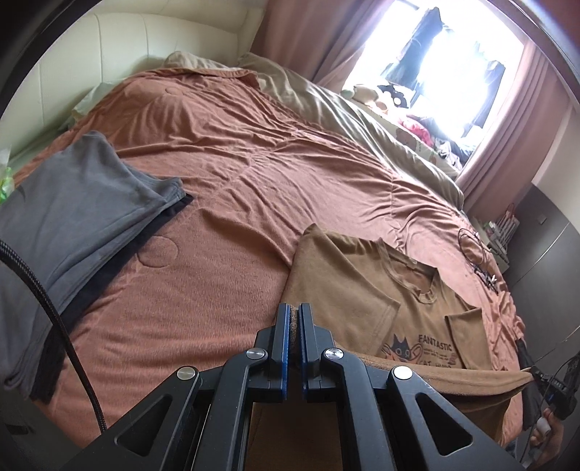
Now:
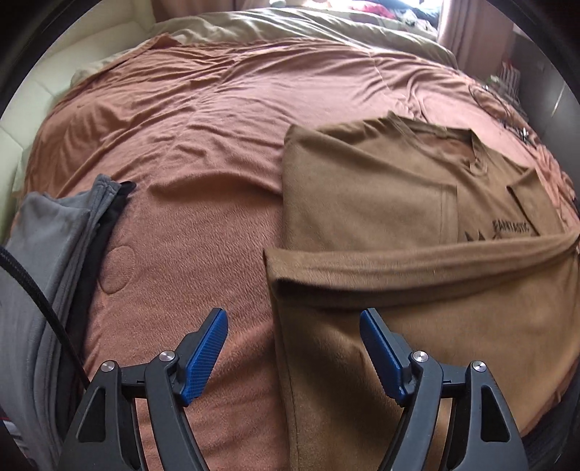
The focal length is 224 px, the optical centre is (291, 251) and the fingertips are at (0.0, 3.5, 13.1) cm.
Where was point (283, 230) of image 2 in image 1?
[285, 288]
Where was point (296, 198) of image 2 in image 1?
[299, 273]
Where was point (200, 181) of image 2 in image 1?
[242, 230]
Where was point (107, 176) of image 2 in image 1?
[180, 182]
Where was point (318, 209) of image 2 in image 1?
[309, 286]
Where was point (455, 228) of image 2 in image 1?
[387, 329]
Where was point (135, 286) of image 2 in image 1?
[171, 272]
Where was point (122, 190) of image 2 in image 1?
[184, 199]
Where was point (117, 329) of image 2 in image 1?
[144, 292]
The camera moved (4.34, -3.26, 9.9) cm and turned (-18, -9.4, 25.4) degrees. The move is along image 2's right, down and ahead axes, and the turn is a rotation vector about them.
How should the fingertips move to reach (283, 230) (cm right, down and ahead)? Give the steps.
Same point in image 1: (285, 288)
Lens distortion: small
Corrected for the turn = (285, 288) rotated by (18, 9.4, -25.4) degrees = (322, 210)
Shift in x = 322 - 283 = 39 px
Pixels from centre = 322 - 291 = 31 px
Depth = (focal length * move right - pixels from centre * move ahead) / shift = (224 * 4.34 - 31 * 9.9) / 39 = (972.16 - 306.9) / 39 = 665.26 / 39 = 17.1 cm
Right of the camera = (x - centre x) * depth / focal length = (283 - 291) * 17.1 / 224 = -0.6 cm
Down from the camera = (y - centre y) * depth / focal length = (230 - 251) * 17.1 / 224 = -1.6 cm
From the fingertips = (right, down, depth) - fingertips = (-0.6, -1.6, 17.1) - (0.0, 3.5, 13.1) = (-0.6, -5.1, 4.0) cm
Between the fingers? no
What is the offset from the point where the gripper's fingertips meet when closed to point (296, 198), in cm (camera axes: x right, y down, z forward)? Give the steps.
Same point in image 1: (299, 273)
Lens distortion: small
Corrected for the turn = (299, 273) rotated by (18, 9.4, -25.4) degrees = (329, 189)
Shift in x = 329 - 296 = 33 px
Pixels from centre = 329 - 291 = 38 px
Depth = (focal length * move right - pixels from centre * move ahead) / shift = (224 * 4.34 - 38 * 9.9) / 33 = (972.16 - 376.2) / 33 = 595.96 / 33 = 18.1 cm
Right of the camera = (x - centre x) * depth / focal length = (296 - 291) * 18.1 / 224 = 0.4 cm
Down from the camera = (y - centre y) * depth / focal length = (198 - 251) * 18.1 / 224 = -4.3 cm
From the fingertips = (right, down, depth) - fingertips = (0.4, -4.3, 18.1) - (0.0, 3.5, 13.1) = (0.4, -7.8, 5.0) cm
Between the fingers? no
